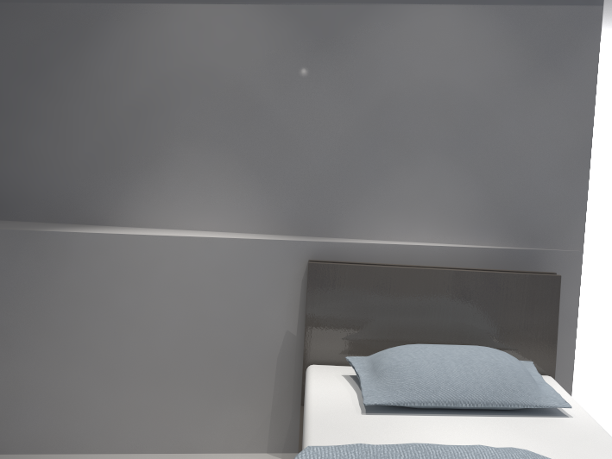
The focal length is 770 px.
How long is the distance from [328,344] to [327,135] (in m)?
0.87

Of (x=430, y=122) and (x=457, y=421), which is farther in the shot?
(x=430, y=122)

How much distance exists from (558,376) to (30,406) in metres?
2.21

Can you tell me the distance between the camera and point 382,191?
10.7 ft

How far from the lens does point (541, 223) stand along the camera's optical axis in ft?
10.7

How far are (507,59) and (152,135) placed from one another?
1543 mm

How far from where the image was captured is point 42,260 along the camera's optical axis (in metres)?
3.06

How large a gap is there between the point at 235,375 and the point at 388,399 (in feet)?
2.81

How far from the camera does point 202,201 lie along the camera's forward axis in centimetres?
328

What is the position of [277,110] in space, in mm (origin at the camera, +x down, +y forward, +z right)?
(-507, 3233, -120)

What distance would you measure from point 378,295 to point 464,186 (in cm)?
62

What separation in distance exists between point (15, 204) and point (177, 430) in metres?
1.17

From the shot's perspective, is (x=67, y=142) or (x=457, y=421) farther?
(x=67, y=142)

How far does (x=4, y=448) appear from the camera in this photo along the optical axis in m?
3.13

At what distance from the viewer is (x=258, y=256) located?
3142 millimetres

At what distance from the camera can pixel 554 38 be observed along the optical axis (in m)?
3.18

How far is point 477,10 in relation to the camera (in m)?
3.17

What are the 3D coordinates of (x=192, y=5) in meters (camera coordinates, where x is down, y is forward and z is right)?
(-0.94, 3.19, -0.47)

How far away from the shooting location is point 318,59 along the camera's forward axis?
3.21 meters

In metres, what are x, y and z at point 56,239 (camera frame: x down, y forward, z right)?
(0.04, 3.05, -0.98)

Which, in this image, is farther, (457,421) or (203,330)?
(203,330)
